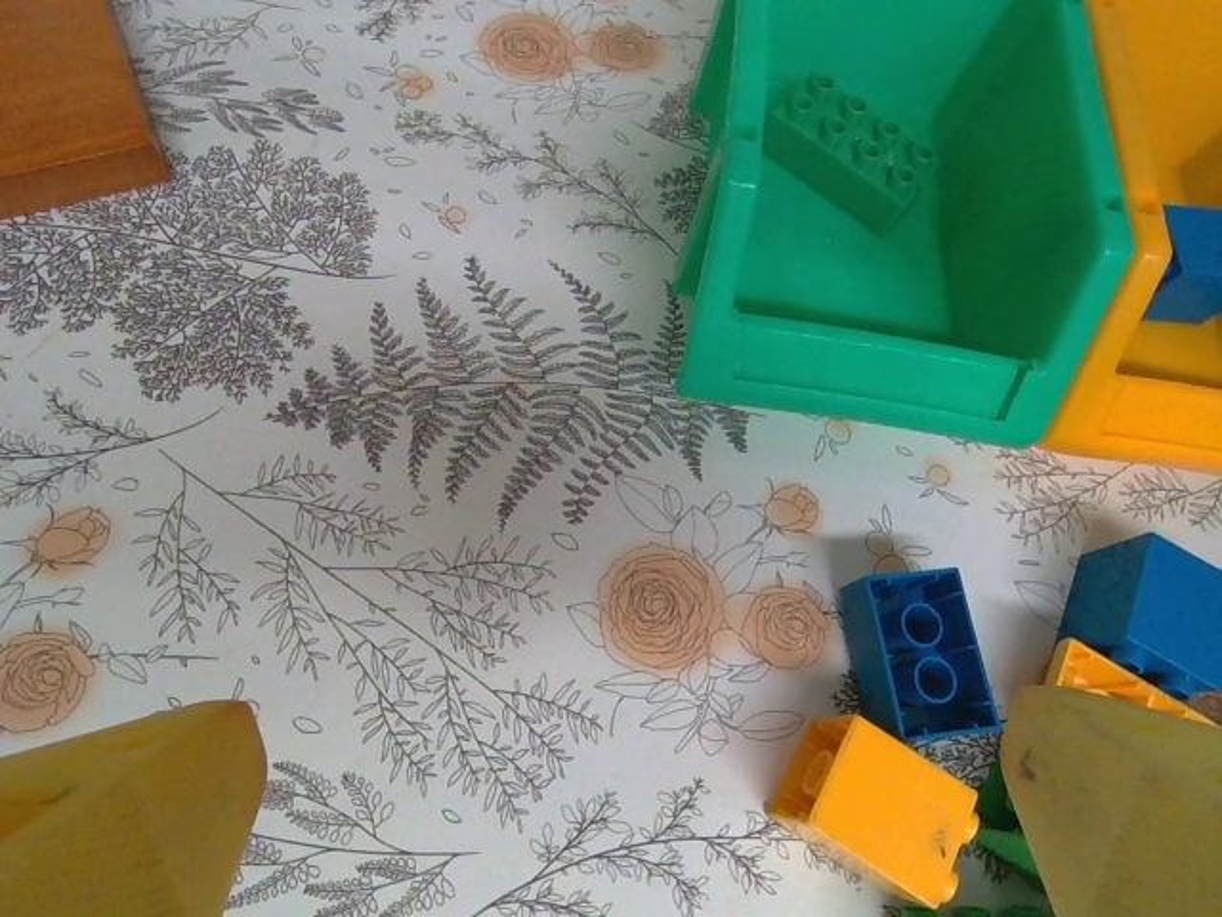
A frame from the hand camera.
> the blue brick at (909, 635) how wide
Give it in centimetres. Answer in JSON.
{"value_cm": 3.6}
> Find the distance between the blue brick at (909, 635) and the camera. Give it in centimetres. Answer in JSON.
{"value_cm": 21.9}
